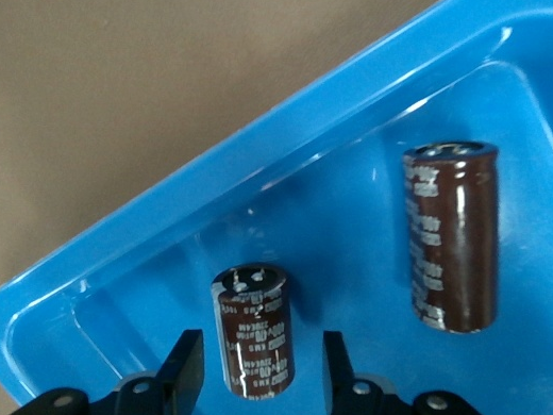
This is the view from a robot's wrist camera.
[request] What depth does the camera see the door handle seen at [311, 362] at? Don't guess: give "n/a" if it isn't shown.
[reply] n/a
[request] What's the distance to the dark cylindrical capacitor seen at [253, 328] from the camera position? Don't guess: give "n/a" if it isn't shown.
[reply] ~14.8 cm
